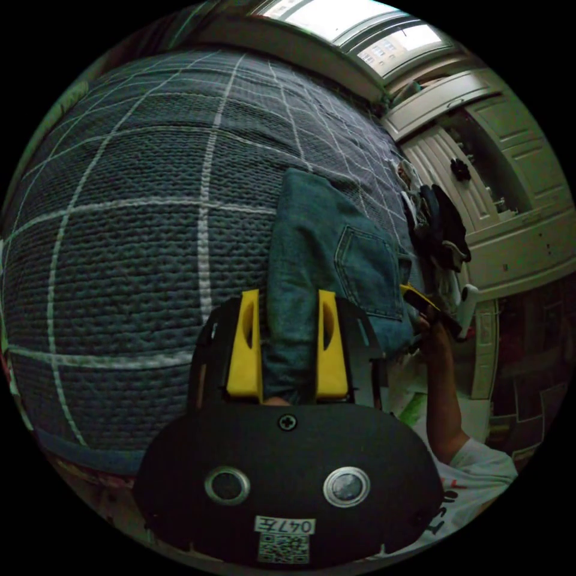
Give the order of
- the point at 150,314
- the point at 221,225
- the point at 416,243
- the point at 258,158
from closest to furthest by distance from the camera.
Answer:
the point at 150,314 → the point at 221,225 → the point at 258,158 → the point at 416,243

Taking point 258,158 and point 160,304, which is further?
point 258,158

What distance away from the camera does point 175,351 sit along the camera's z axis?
4.92 inches

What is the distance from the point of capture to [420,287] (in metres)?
0.55

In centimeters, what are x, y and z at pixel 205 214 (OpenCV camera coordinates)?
(-9.7, -8.8, 16.4)

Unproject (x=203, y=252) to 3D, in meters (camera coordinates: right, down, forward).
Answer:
(-0.090, -0.041, 0.156)

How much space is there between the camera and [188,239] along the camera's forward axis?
0.15m

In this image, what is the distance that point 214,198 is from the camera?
0.569ft

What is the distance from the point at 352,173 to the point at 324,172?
169mm

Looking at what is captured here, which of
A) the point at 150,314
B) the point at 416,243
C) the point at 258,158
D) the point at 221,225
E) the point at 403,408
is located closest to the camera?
the point at 150,314

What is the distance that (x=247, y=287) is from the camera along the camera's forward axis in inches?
6.89

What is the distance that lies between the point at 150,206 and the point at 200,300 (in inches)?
4.73

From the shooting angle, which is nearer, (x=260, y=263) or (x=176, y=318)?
(x=176, y=318)

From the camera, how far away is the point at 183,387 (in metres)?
0.12

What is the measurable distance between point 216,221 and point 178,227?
44mm

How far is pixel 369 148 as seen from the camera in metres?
0.61

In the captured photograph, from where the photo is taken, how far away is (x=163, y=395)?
0.11 metres

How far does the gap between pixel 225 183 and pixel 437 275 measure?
0.95 metres

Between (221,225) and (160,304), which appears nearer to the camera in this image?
(160,304)

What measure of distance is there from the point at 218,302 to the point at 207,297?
0.038 ft

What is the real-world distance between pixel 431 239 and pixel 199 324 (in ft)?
2.58

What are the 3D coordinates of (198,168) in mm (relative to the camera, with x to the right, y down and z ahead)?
(-122, -162, 165)

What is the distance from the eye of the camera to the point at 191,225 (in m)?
0.15
